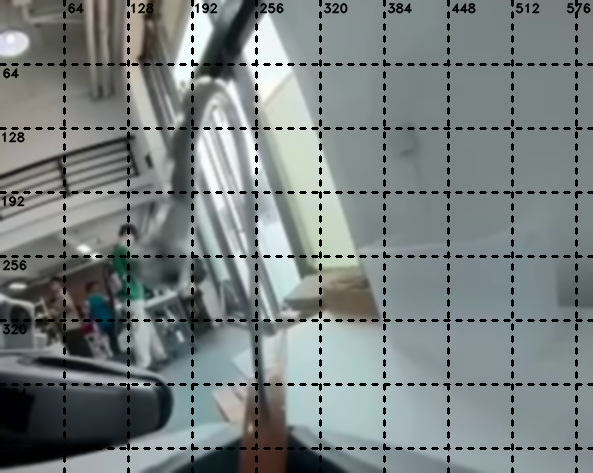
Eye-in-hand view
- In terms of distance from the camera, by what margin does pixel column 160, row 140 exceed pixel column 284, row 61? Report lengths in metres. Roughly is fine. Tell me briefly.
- That's about 2.4 m.
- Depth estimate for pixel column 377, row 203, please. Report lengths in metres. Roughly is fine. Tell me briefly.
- I'd estimate 1.2 m.
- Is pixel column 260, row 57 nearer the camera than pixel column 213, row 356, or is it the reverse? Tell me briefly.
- Pixel column 260, row 57 is nearer the lens.
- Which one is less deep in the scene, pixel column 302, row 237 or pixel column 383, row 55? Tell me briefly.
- Pixel column 383, row 55 is nearer.
